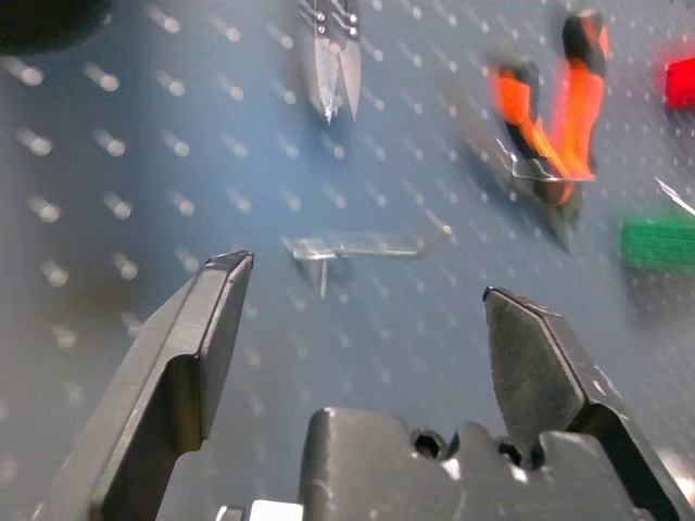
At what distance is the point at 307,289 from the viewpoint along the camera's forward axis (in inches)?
8.40

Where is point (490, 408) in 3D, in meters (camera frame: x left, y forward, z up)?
(-0.090, 0.266, -0.091)

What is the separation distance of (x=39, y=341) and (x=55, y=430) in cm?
3.6

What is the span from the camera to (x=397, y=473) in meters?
0.060

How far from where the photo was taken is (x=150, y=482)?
7.1 cm

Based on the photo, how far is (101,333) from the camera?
0.176m

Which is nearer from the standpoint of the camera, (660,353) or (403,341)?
(403,341)

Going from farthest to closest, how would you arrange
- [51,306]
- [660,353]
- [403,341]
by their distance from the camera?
[660,353], [403,341], [51,306]

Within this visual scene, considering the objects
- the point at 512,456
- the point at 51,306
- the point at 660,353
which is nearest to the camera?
the point at 512,456

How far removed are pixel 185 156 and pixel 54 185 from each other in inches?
2.03

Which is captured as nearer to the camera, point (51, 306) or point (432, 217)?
point (51, 306)

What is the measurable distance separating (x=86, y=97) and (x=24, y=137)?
28 mm

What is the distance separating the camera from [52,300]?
0.558 feet

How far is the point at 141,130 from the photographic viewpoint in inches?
7.23

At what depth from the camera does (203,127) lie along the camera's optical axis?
0.637 ft

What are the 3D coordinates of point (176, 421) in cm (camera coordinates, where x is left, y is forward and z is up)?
(3.2, 8.2, -3.0)

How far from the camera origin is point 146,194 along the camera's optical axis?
0.606 feet

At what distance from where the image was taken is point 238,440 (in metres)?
0.200

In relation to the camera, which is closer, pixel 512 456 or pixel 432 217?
pixel 512 456

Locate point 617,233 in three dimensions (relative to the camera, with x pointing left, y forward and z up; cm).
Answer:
(-19.8, 31.1, 2.1)

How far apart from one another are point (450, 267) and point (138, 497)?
0.207 metres

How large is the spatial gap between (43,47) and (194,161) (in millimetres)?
68

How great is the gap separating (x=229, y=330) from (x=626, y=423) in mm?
82
